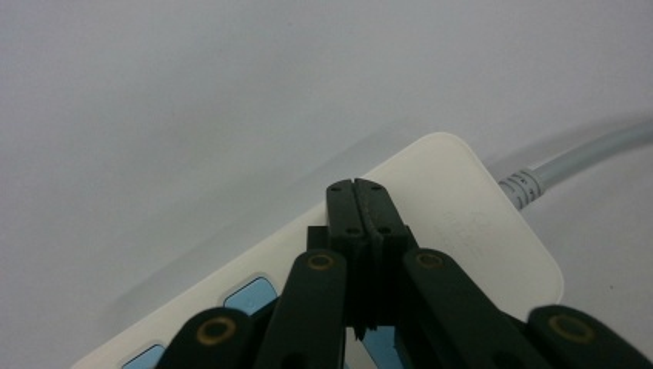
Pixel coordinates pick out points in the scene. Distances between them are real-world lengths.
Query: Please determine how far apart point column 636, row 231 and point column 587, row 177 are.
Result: 1.1 in.
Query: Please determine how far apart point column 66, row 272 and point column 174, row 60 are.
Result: 4.3 in.
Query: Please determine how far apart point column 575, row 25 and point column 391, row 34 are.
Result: 3.3 in.
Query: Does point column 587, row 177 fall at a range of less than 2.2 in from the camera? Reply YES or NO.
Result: NO.
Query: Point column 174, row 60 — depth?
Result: 6.4 in.
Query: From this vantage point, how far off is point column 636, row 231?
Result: 5.4 in.
